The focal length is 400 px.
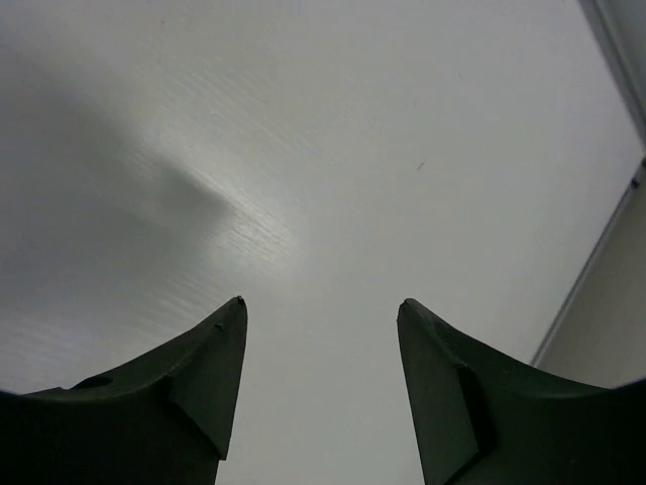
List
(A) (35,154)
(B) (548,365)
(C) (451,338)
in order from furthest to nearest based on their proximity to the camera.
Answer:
1. (B) (548,365)
2. (A) (35,154)
3. (C) (451,338)

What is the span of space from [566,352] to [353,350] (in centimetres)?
35.0

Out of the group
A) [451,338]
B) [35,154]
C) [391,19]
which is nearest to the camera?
[451,338]

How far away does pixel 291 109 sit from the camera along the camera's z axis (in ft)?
0.797

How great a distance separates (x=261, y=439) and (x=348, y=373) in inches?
3.14

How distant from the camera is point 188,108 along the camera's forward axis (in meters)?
0.214

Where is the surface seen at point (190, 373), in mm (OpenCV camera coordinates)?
(-30, 27, 84)

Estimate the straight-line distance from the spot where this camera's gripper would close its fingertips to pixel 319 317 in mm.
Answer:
140

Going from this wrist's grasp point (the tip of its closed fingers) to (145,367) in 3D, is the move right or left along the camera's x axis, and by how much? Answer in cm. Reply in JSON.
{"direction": "left", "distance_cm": 3.6}

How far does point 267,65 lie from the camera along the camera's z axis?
230 millimetres

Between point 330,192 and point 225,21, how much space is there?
0.117 meters

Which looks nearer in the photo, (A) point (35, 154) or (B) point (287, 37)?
(A) point (35, 154)

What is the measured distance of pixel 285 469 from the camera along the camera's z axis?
0.990 feet

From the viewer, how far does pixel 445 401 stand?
9.1 cm

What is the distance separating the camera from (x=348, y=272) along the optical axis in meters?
0.290

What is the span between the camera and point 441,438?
9.5 cm

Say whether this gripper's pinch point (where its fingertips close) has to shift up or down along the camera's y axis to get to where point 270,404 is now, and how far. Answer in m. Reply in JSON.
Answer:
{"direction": "down", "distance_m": 0.090}

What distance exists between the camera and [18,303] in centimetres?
19.6

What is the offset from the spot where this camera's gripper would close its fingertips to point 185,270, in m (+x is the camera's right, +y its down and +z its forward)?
(-0.082, -0.008, 0.083)

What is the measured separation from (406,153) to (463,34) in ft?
0.330

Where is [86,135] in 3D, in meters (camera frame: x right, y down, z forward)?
(-0.121, -0.055, 0.194)

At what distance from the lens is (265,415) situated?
0.926 feet

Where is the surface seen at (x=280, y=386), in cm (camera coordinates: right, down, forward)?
(-3.6, 9.9, 28.3)

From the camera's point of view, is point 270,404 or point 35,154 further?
point 270,404

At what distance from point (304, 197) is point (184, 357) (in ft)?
0.596

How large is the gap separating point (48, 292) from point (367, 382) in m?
0.231

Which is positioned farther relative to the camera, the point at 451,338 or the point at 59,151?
the point at 59,151
